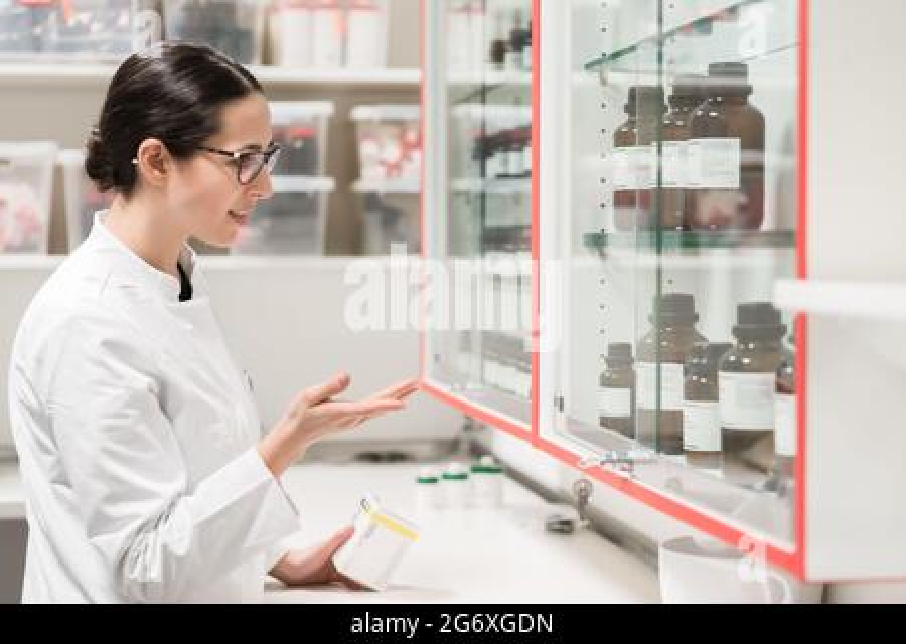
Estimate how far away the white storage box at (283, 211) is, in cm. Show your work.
Endpoints: (232, 247), (324, 247)
True size ≈ 25.3 cm
Size in pixels = 324 - 232 = 92 px
Focal length ≈ 1200 px
Depth = focal length * true size / size in pixels = 1200 * 25.3 / 92 = 330.0 cm
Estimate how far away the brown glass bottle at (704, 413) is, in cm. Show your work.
Endpoints: (699, 342), (702, 467)
True size ≈ 16.6 cm
Size in pixels = sqrt((702 - 699)^2 + (467 - 342)^2) = 125 px
Depth = focal length * true size / size in pixels = 1200 * 16.6 / 125 = 159.4 cm
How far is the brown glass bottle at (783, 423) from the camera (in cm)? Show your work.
Endpoints: (789, 336), (786, 491)
True size ≈ 16.9 cm
Size in pixels = sqrt((789 - 786)^2 + (491 - 336)^2) = 155 px
Depth = focal length * true size / size in pixels = 1200 * 16.9 / 155 = 130.8 cm
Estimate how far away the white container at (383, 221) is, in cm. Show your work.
Endpoints: (386, 180), (386, 253)
True size ≈ 20.9 cm
Size in pixels = 253 - 180 = 73 px
Depth = focal length * true size / size in pixels = 1200 * 20.9 / 73 = 343.6 cm
